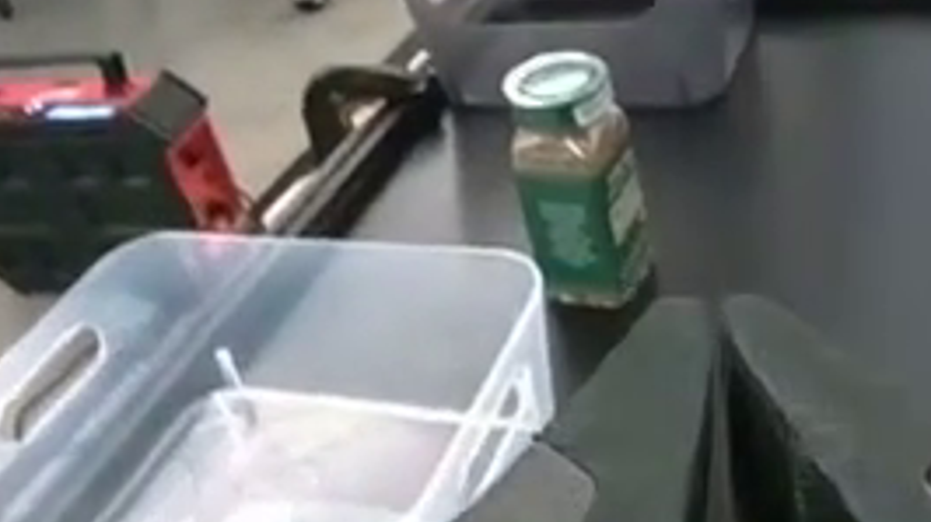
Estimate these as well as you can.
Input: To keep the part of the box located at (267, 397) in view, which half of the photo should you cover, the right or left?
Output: right
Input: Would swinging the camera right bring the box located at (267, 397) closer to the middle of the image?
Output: no
